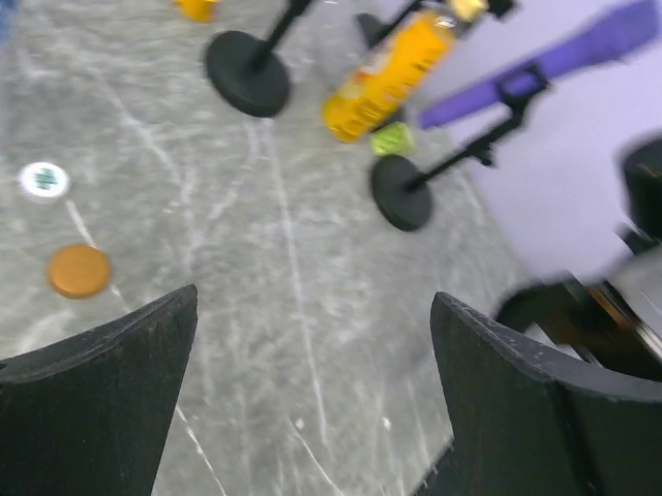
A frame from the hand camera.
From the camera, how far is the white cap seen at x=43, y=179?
about 30.1cm
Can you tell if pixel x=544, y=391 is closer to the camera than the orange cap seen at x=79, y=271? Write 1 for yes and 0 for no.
1
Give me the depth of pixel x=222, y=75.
about 43.5cm
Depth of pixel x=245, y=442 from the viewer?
about 33.3cm
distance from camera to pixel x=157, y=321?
about 11.5cm
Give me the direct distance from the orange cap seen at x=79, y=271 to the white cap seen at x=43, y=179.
about 7.6cm
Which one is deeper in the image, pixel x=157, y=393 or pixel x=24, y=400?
pixel x=157, y=393
